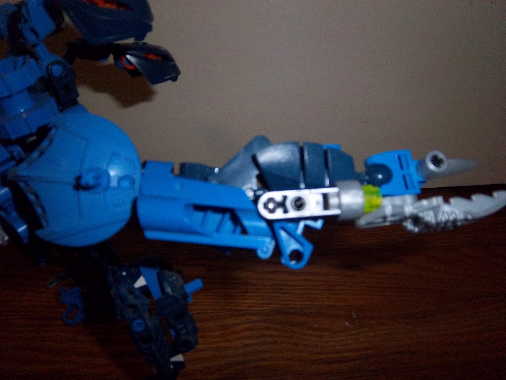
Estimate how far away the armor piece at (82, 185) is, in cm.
14.3
